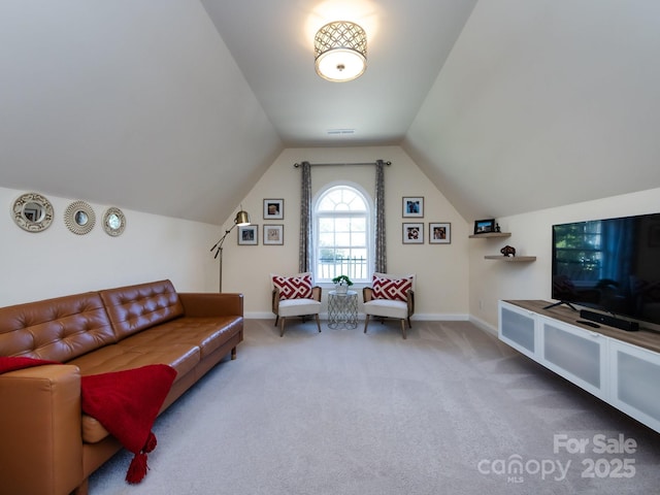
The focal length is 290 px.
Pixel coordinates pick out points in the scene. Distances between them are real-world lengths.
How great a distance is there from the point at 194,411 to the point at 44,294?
1433 mm

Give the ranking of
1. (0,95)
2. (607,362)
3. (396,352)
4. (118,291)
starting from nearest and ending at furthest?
(0,95), (607,362), (118,291), (396,352)

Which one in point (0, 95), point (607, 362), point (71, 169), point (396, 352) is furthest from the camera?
point (396, 352)

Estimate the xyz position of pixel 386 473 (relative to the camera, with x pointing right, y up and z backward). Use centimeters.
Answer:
(30, -121, -155)

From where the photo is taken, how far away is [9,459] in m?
1.25

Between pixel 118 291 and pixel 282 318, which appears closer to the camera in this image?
pixel 118 291

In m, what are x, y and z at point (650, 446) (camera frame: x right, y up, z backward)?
(1.92, -1.19, -1.74)

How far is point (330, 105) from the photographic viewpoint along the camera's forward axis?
3.41m

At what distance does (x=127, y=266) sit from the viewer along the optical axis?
9.77ft

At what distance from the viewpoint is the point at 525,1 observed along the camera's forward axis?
1.70m

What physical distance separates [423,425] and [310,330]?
245 cm

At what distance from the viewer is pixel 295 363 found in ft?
9.96

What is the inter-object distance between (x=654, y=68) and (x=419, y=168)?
338 cm

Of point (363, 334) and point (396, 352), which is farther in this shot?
point (363, 334)

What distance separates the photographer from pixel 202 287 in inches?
178

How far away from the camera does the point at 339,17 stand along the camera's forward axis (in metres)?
2.12

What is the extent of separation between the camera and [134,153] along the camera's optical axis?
2.46 meters

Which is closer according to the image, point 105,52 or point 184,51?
point 105,52

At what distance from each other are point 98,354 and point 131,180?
1.53 metres

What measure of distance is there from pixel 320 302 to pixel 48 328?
2.94 m

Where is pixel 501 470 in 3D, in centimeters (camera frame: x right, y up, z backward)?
(93, -121, -157)

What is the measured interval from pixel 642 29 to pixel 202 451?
323 cm

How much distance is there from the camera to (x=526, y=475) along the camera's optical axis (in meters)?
1.54
